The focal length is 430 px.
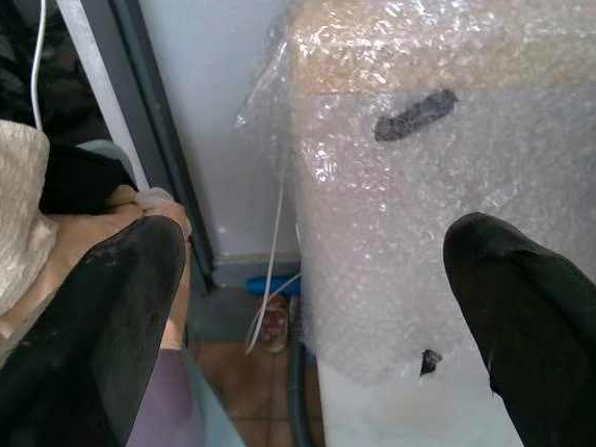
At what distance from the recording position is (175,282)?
0.098 m

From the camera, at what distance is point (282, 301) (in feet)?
3.784

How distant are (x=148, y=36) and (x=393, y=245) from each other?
679 millimetres

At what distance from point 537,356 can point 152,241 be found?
7.1cm

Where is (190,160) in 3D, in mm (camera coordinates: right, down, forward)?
(-246, -145, 964)

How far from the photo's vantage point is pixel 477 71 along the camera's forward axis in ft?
0.831

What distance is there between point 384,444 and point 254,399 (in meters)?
0.389

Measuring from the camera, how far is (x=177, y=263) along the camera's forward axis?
0.100 meters

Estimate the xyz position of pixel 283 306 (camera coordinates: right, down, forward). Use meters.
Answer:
(-0.040, 0.222, 1.142)

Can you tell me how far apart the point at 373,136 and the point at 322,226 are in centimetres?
9.5

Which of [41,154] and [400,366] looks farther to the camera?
[400,366]

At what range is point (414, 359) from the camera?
0.434 meters

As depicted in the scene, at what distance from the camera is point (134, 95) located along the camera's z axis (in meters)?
0.814

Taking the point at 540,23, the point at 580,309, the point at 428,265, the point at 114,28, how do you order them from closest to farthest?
the point at 580,309 < the point at 540,23 < the point at 428,265 < the point at 114,28

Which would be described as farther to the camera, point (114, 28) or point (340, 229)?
point (114, 28)

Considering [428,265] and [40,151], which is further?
[428,265]

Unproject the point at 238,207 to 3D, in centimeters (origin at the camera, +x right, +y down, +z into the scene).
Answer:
(-14.9, -4.1, 105.9)

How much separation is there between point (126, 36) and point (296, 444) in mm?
875

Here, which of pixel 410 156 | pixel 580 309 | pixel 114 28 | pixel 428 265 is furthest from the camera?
pixel 114 28

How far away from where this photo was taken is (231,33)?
2.662 ft

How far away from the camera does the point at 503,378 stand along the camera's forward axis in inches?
3.07

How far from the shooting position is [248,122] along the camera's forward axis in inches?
13.62

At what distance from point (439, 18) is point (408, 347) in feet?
0.988
